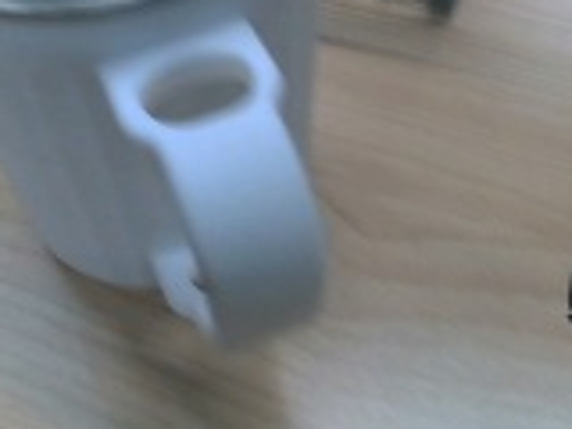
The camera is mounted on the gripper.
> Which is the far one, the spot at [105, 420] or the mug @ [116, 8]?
spot at [105, 420]
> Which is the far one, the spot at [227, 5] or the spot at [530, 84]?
spot at [530, 84]
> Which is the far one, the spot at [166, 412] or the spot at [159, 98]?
spot at [166, 412]
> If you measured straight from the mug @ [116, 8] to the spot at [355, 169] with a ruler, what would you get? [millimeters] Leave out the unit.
118
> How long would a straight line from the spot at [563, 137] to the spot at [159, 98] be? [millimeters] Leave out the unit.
142
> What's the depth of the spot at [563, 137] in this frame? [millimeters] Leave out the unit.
229
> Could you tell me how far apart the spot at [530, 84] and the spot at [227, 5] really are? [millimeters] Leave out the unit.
142
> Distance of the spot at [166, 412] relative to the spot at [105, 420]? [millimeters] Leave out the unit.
14
